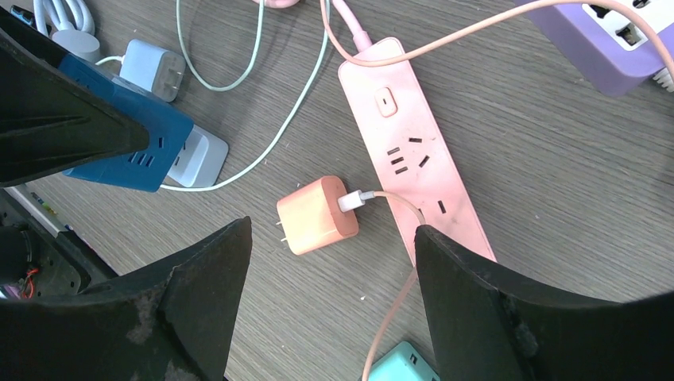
If detections are sorted by top-left-origin y in descending order, which comes first, the orange plug adapter or the pink power strip at x=412, y=162?
the orange plug adapter
Which side of the photo, top or bottom, should a crop start from so that the orange plug adapter disappears before the pink power strip at x=412, y=162?
bottom
